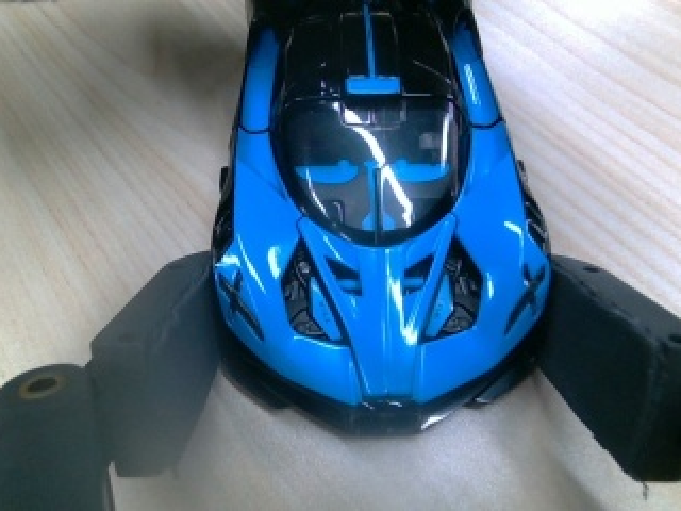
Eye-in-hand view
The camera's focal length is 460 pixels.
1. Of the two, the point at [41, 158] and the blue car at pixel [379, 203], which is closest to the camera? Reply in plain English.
Looking at the point at [41, 158] and the blue car at pixel [379, 203], the camera sits closer to the blue car at pixel [379, 203].
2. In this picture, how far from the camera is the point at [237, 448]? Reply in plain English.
The depth of the point at [237, 448] is 9.3 cm.
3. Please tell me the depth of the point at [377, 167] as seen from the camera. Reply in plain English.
From where the picture was taken, the point at [377, 167] is about 8.5 cm away.
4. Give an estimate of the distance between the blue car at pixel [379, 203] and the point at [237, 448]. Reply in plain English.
The blue car at pixel [379, 203] and the point at [237, 448] are 5.7 cm apart.
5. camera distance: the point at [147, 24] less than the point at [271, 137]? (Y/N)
N
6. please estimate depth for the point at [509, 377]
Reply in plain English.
The estimated depth of the point at [509, 377] from the camera is 8.3 cm.
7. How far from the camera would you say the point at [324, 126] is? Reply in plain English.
Relative to the camera, the point at [324, 126] sits at a depth of 8.7 cm.
